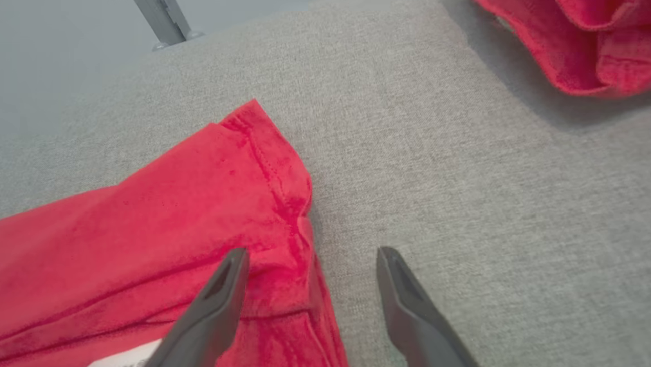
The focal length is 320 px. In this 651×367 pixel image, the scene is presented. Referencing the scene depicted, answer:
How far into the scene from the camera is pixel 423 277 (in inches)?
4.40

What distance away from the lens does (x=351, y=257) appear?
12.0 centimetres

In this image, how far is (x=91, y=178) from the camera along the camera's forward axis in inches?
6.94

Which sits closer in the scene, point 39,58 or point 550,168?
point 550,168

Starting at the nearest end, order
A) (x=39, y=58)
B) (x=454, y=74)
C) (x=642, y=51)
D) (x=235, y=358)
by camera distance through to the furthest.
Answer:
(x=235, y=358) < (x=642, y=51) < (x=454, y=74) < (x=39, y=58)

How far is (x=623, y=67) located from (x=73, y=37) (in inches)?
29.22

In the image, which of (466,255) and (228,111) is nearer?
(466,255)

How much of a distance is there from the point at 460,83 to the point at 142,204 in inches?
6.54

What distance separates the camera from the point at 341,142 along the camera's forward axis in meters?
0.16

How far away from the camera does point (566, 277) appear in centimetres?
10.6

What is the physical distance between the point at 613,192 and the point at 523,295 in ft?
0.19

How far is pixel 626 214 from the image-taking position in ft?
0.38

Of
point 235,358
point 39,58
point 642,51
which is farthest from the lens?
point 39,58

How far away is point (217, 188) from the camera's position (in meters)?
0.14

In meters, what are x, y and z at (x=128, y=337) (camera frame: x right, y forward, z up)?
(-0.077, 0.112, -0.059)

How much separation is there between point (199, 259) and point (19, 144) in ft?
0.70

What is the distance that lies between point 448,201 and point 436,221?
10 millimetres

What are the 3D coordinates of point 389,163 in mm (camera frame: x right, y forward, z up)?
(28, 146, 8)

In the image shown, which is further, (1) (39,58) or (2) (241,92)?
(1) (39,58)

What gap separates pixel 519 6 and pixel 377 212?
112 millimetres

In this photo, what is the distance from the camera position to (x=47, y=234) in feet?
0.47

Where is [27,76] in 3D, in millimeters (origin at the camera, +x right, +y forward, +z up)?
(-577, 599, 210)

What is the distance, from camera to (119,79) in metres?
0.26
